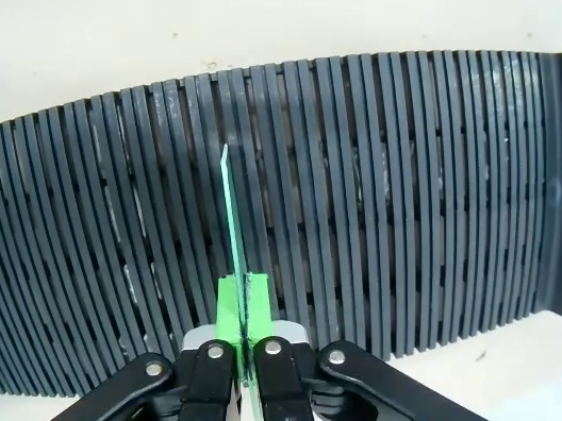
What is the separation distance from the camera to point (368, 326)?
0.221m

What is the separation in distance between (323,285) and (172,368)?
0.125 metres

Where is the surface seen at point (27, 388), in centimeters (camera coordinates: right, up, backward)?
(-17.9, -12.9, -21.2)

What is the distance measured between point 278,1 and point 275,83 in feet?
0.171

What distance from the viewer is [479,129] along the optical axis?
19.3 centimetres

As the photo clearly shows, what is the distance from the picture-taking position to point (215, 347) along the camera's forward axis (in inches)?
4.09

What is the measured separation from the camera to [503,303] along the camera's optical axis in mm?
223

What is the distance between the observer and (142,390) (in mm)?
87

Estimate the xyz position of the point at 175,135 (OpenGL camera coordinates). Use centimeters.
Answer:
(-5.2, 3.7, -18.3)

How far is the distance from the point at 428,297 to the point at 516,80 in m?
0.139

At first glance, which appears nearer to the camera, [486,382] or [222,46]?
[222,46]

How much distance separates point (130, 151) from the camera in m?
0.183

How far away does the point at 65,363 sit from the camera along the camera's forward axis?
0.205m

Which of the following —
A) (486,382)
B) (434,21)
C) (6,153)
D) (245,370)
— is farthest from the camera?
(486,382)

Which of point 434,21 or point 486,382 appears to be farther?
point 486,382

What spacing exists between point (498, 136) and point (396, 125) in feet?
0.214

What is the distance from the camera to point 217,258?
197 millimetres

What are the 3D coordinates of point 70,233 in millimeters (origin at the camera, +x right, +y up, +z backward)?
(-112, -13, -185)

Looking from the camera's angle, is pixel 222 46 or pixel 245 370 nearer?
pixel 245 370

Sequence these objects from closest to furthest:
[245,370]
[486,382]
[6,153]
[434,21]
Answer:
1. [245,370]
2. [6,153]
3. [434,21]
4. [486,382]

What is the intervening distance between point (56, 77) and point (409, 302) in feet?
0.794

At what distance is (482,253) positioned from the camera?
0.210 metres

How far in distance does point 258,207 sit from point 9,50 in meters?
0.178
